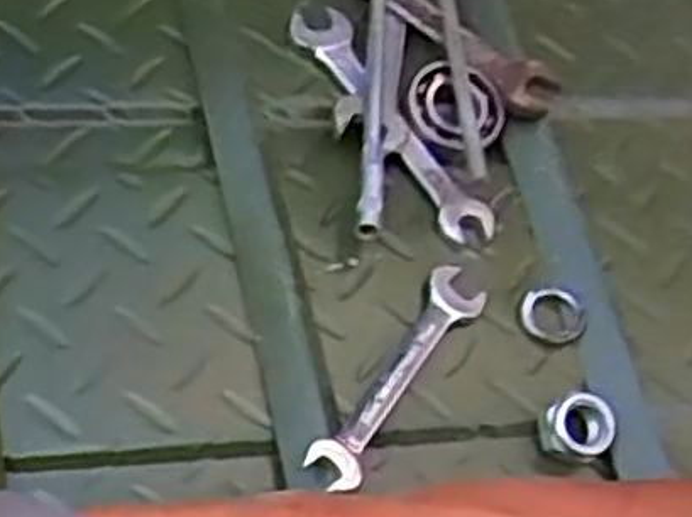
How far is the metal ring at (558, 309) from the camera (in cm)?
52.3
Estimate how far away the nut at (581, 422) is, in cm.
49.6
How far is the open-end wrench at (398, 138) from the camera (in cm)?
55.5
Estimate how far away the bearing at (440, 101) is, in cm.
56.4
